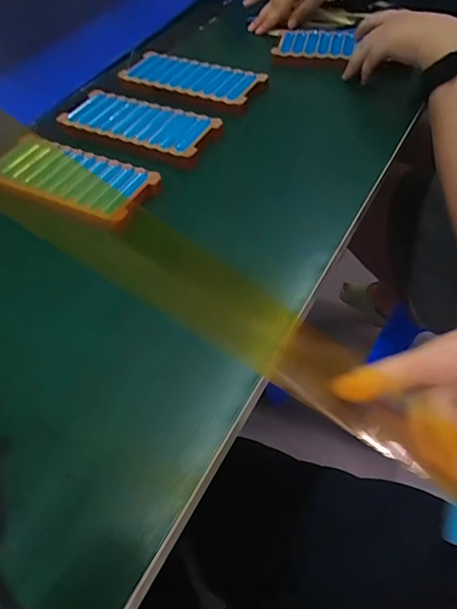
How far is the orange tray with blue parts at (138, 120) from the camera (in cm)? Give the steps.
Endpoints: (57, 116), (197, 151)
True span ≈ 15.9 cm
Span in the image = √((197 − 57)² + (151 − 116)²) = 144 px
Focal length ≈ 450 px
Depth = focal length × true span ÷ span in the image = 450 × 15.9 ÷ 144 = 49.7 cm
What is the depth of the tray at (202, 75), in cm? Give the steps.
Endpoints: (118, 74), (267, 78)
True span ≈ 18.4 cm
Span in the image = √((267 − 118)² + (78 − 74)²) = 149 px
Depth = focal length × true span ÷ span in the image = 450 × 18.4 ÷ 149 = 55.6 cm
